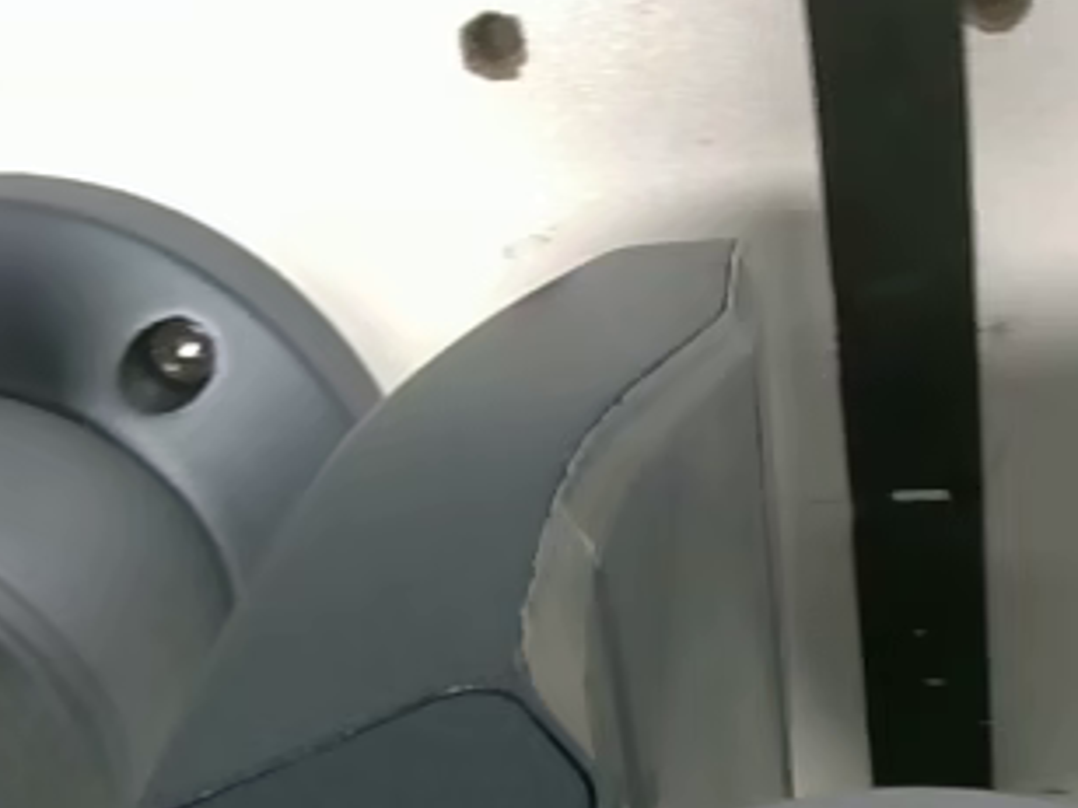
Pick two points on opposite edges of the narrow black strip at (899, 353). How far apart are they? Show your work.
Physical size ≈ 2.0 cm
Opposite edges: (839, 356), (979, 350)
Size in the image = √((979 − 839)² + (356 − 350)²) = 140 px
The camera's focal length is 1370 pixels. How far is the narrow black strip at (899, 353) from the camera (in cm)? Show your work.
Distance from the camera = focal length × physical size / size in the image = 1370 × 2.0 / 140 = 19.6 cm
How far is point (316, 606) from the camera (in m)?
0.08
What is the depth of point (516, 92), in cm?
18.0
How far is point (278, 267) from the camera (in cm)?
19.3
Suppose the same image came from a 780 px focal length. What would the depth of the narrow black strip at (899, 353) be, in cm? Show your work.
Distance from the camera = focal length × physical size / size in the image = 780 × 2.0 / 140 = 11.1 cm
